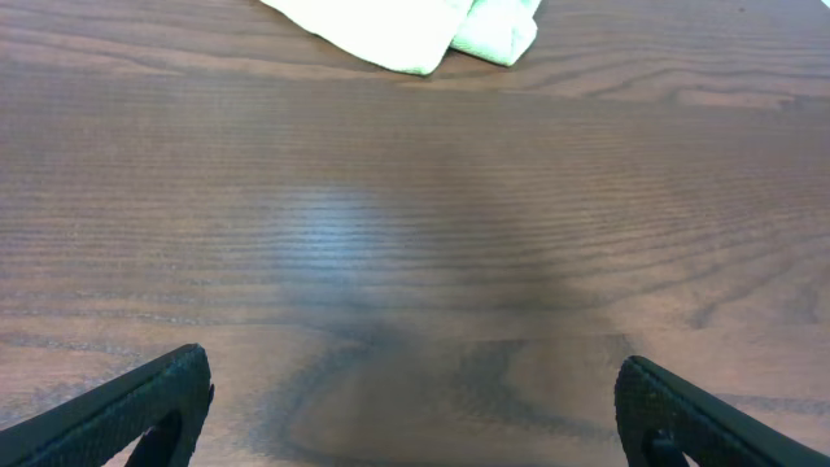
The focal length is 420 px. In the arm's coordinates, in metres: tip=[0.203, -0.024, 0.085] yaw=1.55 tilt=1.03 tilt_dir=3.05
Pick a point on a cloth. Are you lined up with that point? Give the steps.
Cloth: at (396, 33)
Spot straight below the gripper: (383, 444)
Error right in the image ≈ -0.005 m (measured in the arm's xy plane; from this camera angle, the point appears right of the landing spot)
Error up in the image ≈ 0.258 m
Image right, in the arm's axes = (cos(yaw), sin(yaw)) = (cos(1.55), sin(1.55)) = (0.021, 1.000)
Image up, in the arm's axes = (-sin(yaw), cos(yaw)) = (-1.000, 0.021)
Move = error right × image right + error up × image up = -0.005 × (0.021, 1.000) + 0.258 × (-1.000, 0.021) = (-0.258, 0.000) m
New position = tip + move = (0.203, -0.024) + (-0.258, 0.000) = (-0.055, -0.024) m
Distance to move = √((-0.258)² + 0.000²) = 0.258 m
Lined up (within 0.02 m)? 0.258 ≥ 0.02, so no
